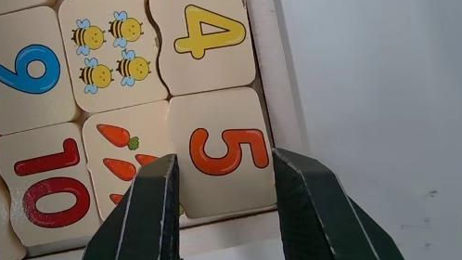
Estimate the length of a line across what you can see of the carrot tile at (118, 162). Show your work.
True span: about 2.7 cm
Opposite edges: (88, 169), (174, 151)
Span in the image = sqrt((174 - 88)^2 + (169 - 151)^2) = 88 px
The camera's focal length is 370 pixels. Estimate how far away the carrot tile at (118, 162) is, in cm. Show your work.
Distance = focal length * true span / span in the image = 370 * 2.7 / 88 = 11.4 cm
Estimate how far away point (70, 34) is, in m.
0.108
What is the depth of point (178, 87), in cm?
10.8
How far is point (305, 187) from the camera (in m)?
0.075
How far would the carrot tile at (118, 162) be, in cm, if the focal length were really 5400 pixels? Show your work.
Distance = focal length * true span / span in the image = 5400 * 2.7 / 88 = 165.7 cm
